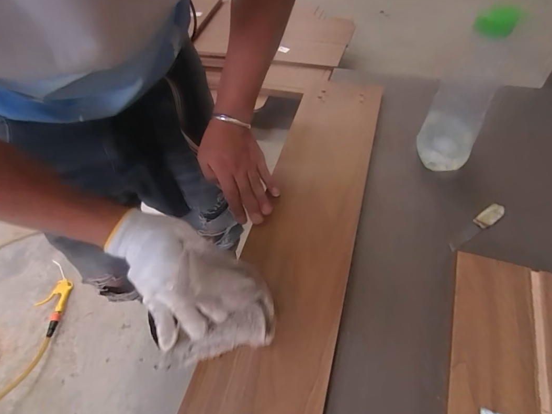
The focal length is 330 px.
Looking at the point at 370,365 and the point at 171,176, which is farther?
the point at 171,176

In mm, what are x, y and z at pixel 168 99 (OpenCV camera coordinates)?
(-172, -173, 525)

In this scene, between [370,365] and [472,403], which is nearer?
[472,403]

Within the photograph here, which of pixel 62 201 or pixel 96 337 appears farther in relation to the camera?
pixel 96 337

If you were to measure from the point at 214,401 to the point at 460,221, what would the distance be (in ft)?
1.280

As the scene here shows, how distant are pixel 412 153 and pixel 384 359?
329 millimetres

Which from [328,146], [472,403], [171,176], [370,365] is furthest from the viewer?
[171,176]

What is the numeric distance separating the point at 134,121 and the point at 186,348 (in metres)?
0.357

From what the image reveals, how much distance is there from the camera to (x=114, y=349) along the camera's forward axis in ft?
3.418

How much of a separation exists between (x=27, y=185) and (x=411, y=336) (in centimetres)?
45.9

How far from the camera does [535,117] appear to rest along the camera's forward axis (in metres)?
0.823

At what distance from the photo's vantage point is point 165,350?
1.220 feet

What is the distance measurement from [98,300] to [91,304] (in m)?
0.023

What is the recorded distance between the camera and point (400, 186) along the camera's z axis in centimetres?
51.8

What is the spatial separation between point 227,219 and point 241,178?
0.253 meters

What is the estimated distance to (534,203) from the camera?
0.852 metres

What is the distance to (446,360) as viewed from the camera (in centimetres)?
35.1

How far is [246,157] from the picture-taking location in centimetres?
49.7

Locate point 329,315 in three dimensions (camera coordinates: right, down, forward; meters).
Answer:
(0.063, 0.128, 0.383)

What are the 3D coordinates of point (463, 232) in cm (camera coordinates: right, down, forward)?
(25.8, 3.4, 44.8)

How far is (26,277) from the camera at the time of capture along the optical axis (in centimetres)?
119.4

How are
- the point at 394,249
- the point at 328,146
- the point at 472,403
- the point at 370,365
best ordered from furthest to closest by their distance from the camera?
the point at 328,146 > the point at 394,249 > the point at 370,365 > the point at 472,403

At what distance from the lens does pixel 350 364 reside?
37.4 cm
